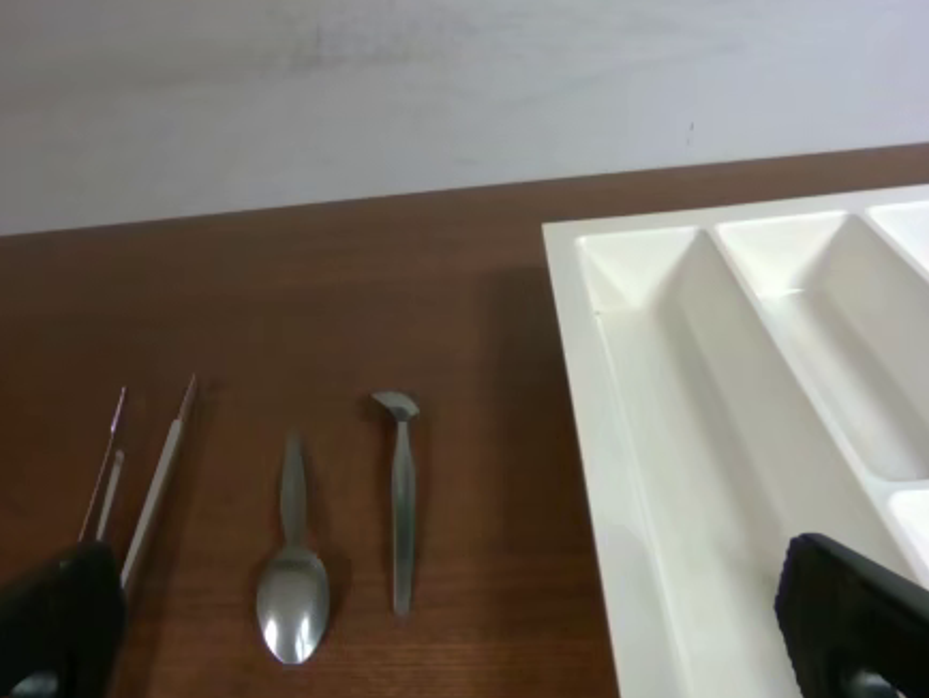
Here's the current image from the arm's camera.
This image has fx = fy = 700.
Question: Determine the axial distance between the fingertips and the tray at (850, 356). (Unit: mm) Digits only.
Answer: 254

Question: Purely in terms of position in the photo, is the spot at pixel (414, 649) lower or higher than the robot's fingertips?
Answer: lower

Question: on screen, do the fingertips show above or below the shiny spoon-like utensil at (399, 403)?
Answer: below

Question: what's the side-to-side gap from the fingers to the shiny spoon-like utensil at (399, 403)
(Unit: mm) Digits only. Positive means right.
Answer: -31

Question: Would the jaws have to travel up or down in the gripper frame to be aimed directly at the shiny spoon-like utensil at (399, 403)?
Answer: down

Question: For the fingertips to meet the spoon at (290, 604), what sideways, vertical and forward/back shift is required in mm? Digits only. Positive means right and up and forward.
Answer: (-62, -134, +117)

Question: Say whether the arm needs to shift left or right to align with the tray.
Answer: right

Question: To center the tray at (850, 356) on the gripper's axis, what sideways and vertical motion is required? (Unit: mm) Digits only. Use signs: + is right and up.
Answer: (+209, -102)

